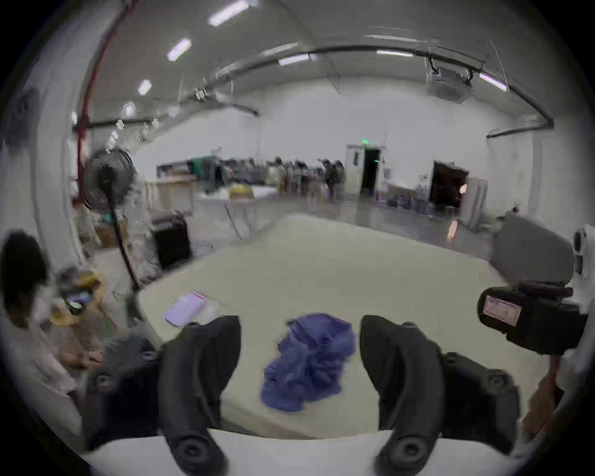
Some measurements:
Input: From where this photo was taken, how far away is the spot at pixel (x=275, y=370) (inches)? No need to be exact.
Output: 13 in
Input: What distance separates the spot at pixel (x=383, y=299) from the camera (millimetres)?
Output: 591 mm
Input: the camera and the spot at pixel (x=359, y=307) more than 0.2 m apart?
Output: Yes
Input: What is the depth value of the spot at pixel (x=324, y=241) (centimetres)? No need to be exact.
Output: 102 cm
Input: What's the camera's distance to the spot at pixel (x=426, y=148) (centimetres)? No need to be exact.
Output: 462 cm
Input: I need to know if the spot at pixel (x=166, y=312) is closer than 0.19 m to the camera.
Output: No
